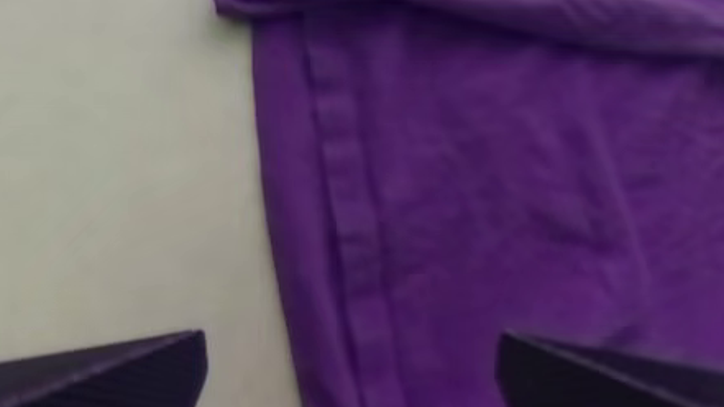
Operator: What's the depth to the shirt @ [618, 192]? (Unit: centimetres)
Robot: It's about 27.6 centimetres away.
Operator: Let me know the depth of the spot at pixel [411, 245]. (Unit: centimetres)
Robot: It's 24.0 centimetres away.
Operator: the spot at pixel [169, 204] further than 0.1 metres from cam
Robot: Yes
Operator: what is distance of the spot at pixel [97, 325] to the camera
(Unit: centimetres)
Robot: Depth: 19.8 centimetres.
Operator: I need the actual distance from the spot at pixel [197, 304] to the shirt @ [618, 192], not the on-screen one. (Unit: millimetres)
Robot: They're about 213 millimetres apart.
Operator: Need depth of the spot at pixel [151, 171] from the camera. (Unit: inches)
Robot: Approximately 8.7 inches.
